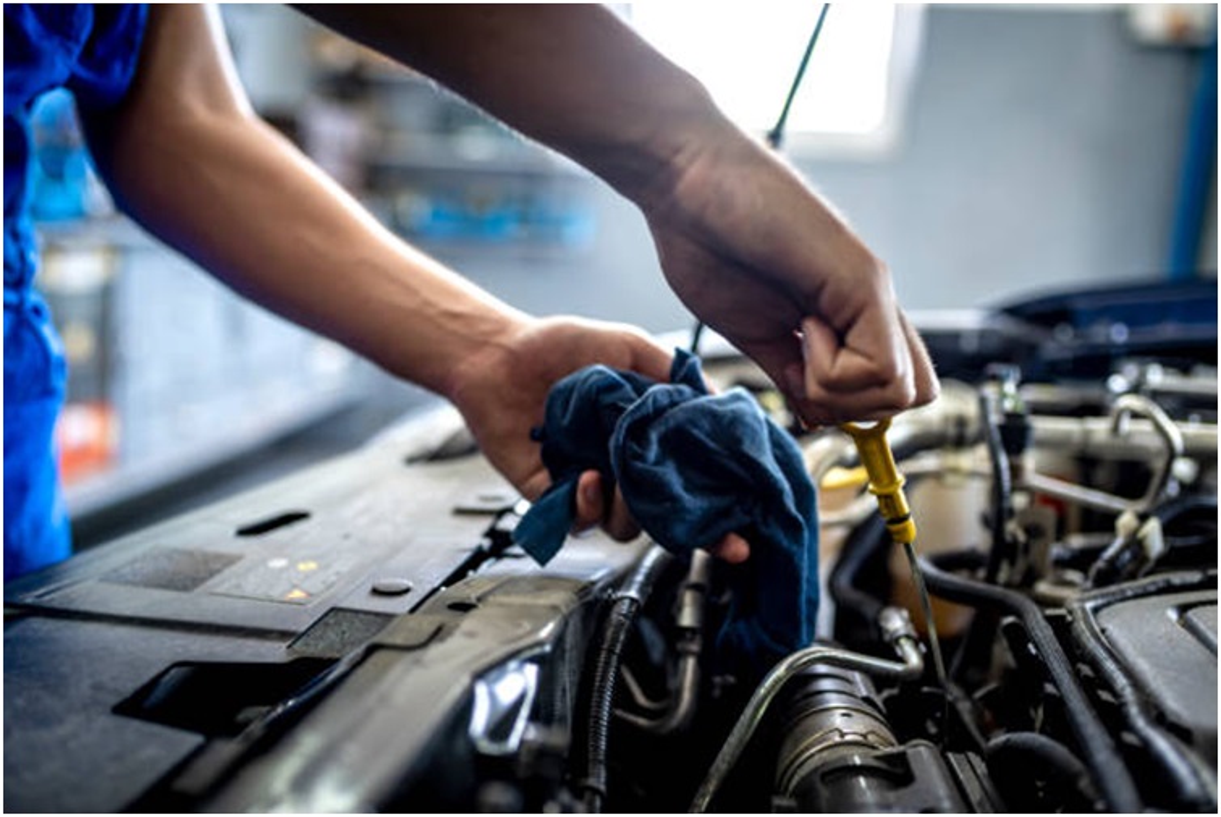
Compare the depth of the rubber hose @ (x=610, y=670) and the black hose @ (x=998, y=539); which is closer to the camera?
The rubber hose.
From this vantage point, how far off is point (x=136, y=78), in m?
About 1.14 metres.
How far away from the viewer does the metal dipstick rod @ (x=895, y=516) sit, in m?
About 0.86 metres.
Find the distance between the blue rag @ (x=689, y=489) and the metal pipe @ (x=796, y=665). Give it in m.
About 0.12 metres.
Checking: how far is the blue rag @ (x=689, y=489) from my camera right now, in m?
About 0.85 metres.
How far into the scene is the metal pipe @ (x=796, y=665), counting from the camera, in m?
About 0.81 metres.
Estimate the distance between the camera and point (x=168, y=118). Give it in m.
About 1.13 metres.
Please report the distance between the lens and point (x=477, y=314). Give it in m.
About 1.08 metres.
